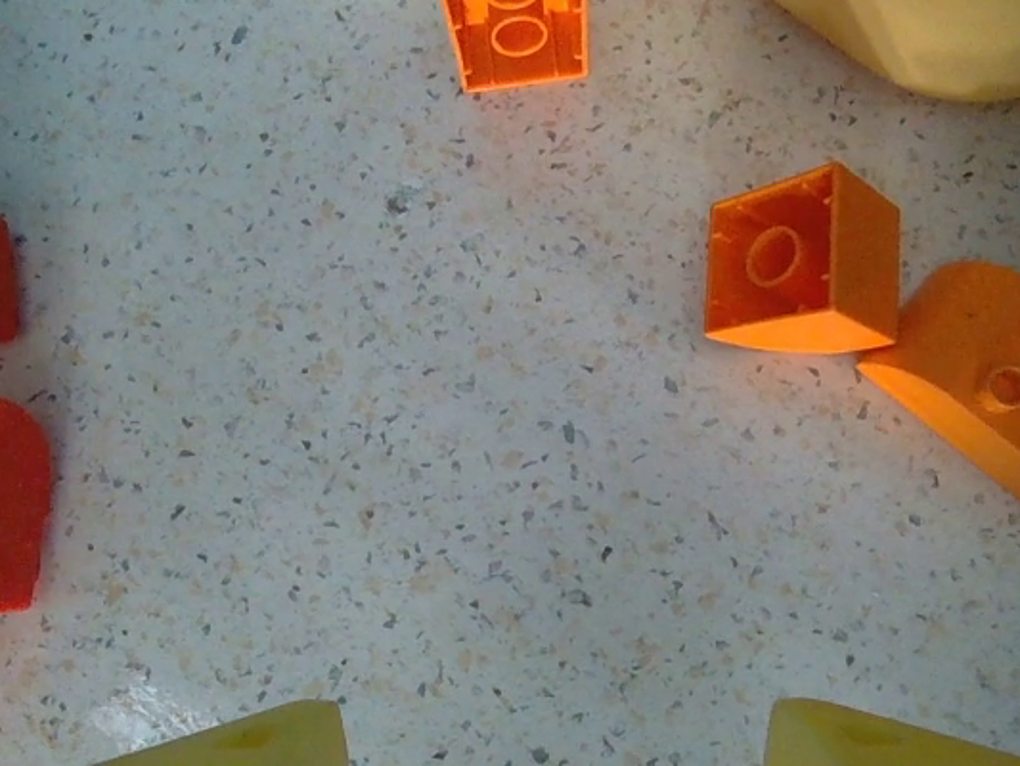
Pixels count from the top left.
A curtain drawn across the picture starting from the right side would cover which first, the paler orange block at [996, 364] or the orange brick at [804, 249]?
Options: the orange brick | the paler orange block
the paler orange block

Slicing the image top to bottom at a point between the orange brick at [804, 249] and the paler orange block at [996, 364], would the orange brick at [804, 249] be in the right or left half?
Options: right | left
left

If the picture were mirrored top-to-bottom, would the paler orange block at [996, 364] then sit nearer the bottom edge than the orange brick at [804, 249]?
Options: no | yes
no

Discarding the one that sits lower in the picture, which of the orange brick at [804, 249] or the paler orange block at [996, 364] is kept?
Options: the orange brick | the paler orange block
the orange brick

